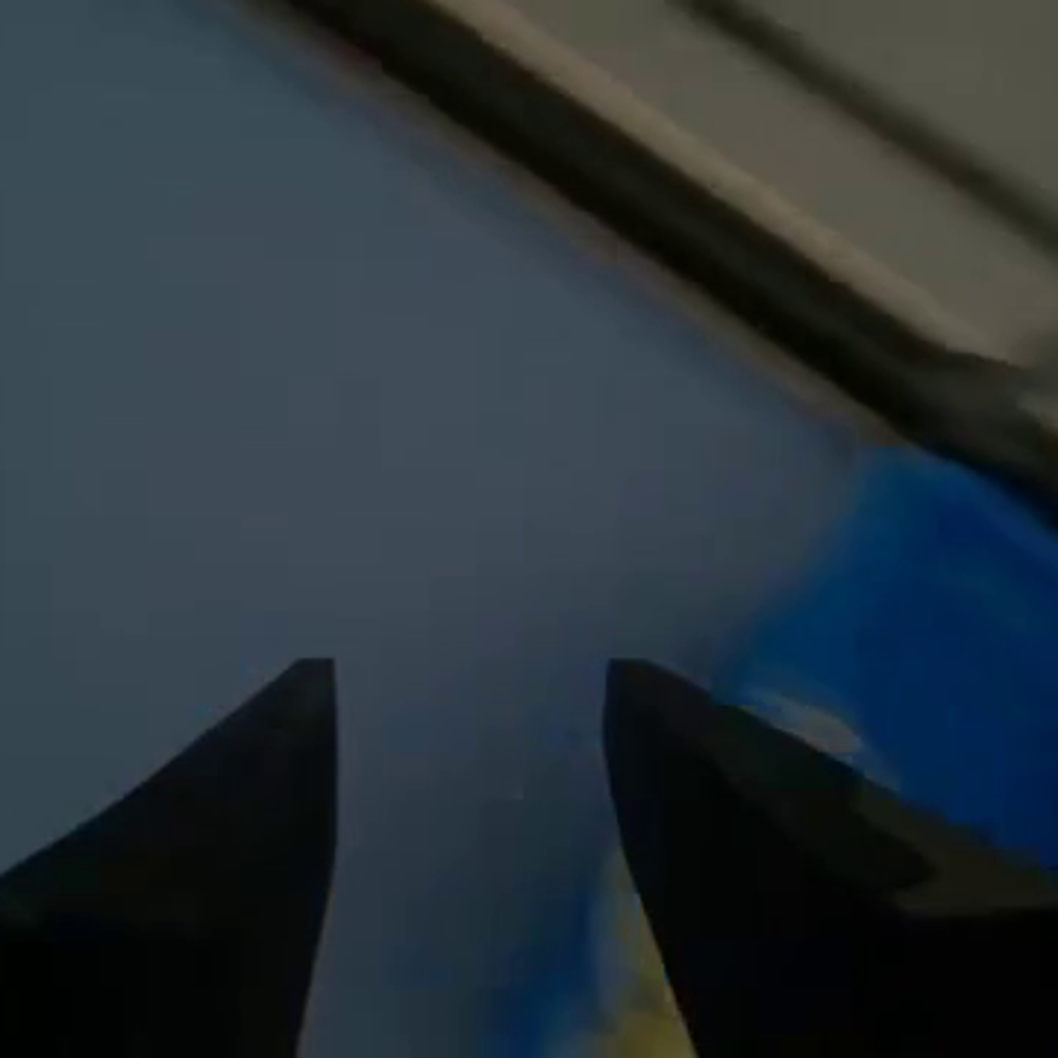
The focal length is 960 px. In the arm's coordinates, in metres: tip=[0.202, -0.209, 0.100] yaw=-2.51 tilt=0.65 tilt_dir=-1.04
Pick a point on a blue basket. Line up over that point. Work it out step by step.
Blue basket: at (965, 659)
Spot straight below the gripper: (399, 753)
Offset right in the picture ≈ 0.128 m
Offset up in the picture ≈ 0.021 m
Picture right, in the arm's axes = (cos(yaw), sin(yaw)) = (cos(-2.51), sin(-2.51)) = (-0.807, -0.590)
Picture up, in the arm's axes = (-sin(yaw), cos(yaw)) = (0.590, -0.807)
Move = offset right × picture right + offset up × picture up = 0.128 × (-0.807, -0.590) + 0.021 × (0.590, -0.807) = (-0.091, -0.092) m
New position = tip + move = (0.202, -0.209) + (-0.091, -0.092) = (0.111, -0.301) m
Length of the move = √((-0.091)² + (-0.092)²) = 0.129 m
Lined up already (within 0.02 m)? 0.129 ≥ 0.02, so no
